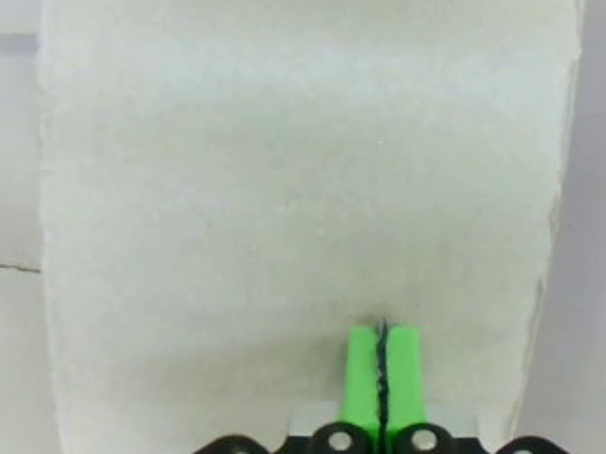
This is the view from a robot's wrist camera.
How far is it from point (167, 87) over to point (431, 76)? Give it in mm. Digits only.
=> 57
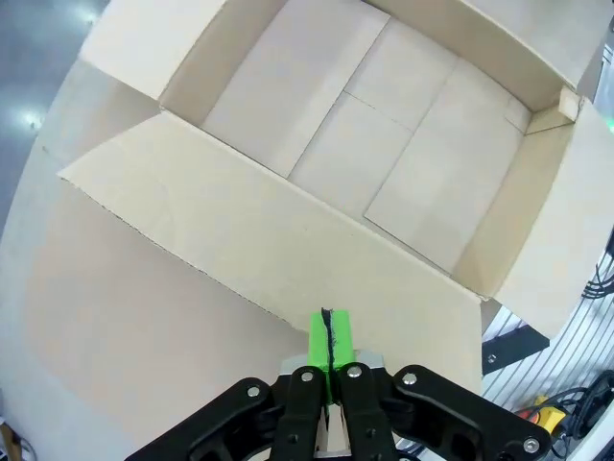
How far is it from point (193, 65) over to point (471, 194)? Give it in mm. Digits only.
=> 335
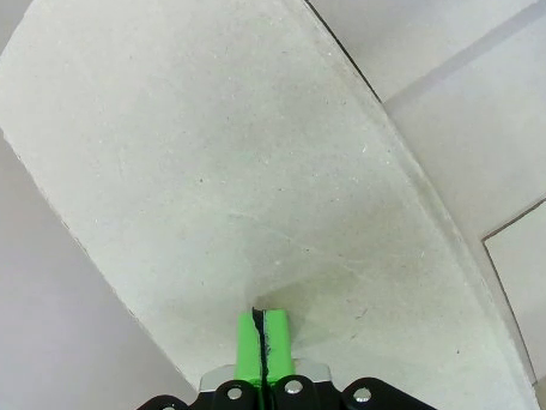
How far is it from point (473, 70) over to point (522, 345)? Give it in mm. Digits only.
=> 172
